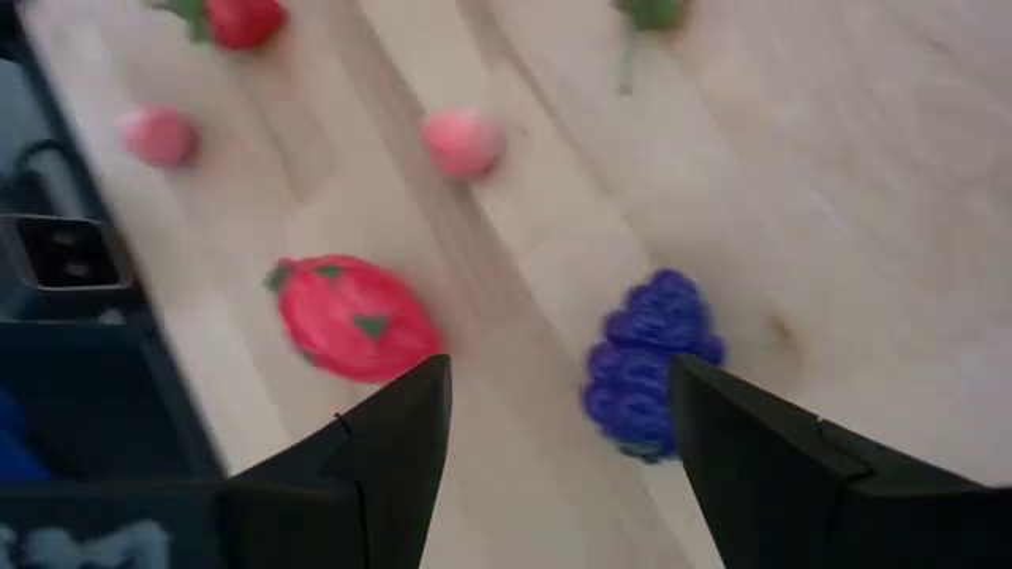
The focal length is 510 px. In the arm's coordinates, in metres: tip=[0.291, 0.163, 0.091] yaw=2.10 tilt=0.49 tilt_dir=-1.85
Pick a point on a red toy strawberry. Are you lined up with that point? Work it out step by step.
Red toy strawberry: at (364, 332)
Spot straight below the gripper: (607, 341)
Error right in the picture ~ -0.086 m
Error up in the picture ~ 0.002 m
Picture right, in the arm's axes = (cos(yaw), sin(yaw)) = (cos(2.10), sin(2.10)) = (-0.505, 0.863)
Picture up, in the arm's axes = (-sin(yaw), cos(yaw)) = (-0.863, -0.505)
Move = error right * picture right + error up * picture up = -0.086 * (-0.505, 0.863) + 0.002 * (-0.863, -0.505) = (0.042, -0.075) m
Goal = tip + move = (0.291, 0.163) + (0.042, -0.075) = (0.333, 0.088) m
Distance to move = sqrt(0.042**2 + (-0.075)**2) = 0.086 m
Lined up (within 0.02 m)? 0.086 >= 0.02, so no
